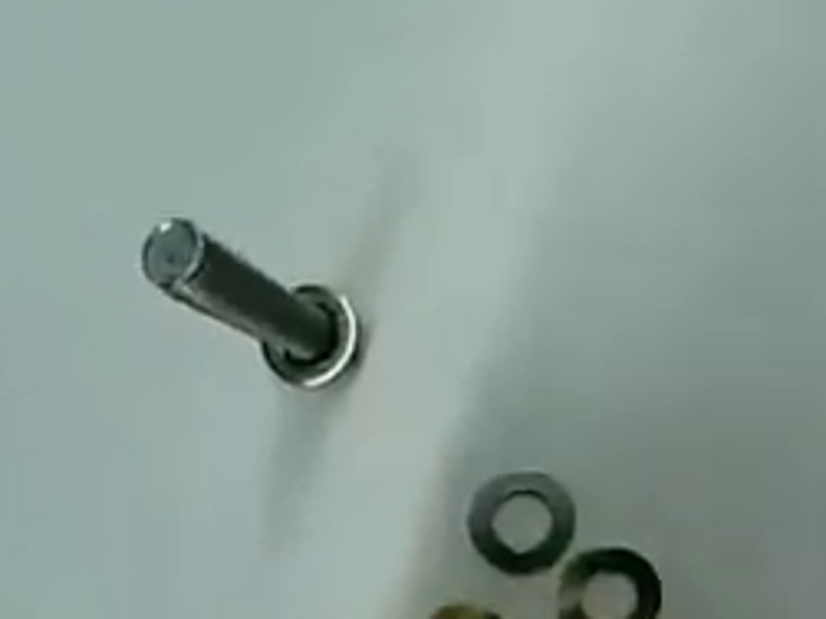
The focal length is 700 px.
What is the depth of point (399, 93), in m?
0.148
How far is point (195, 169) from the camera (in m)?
0.149
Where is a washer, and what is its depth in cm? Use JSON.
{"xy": [518, 561], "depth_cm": 12.7}
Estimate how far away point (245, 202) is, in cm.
14.6
